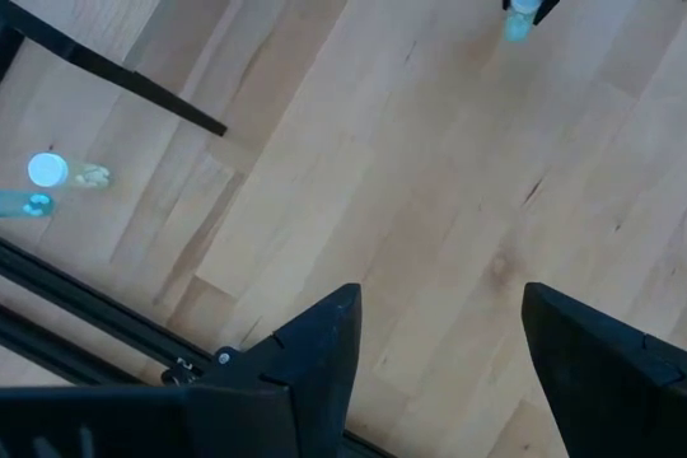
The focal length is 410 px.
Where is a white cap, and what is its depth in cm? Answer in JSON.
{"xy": [47, 167], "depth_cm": 31.7}
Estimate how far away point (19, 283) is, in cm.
37.0
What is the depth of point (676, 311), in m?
0.40
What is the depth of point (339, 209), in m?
0.39
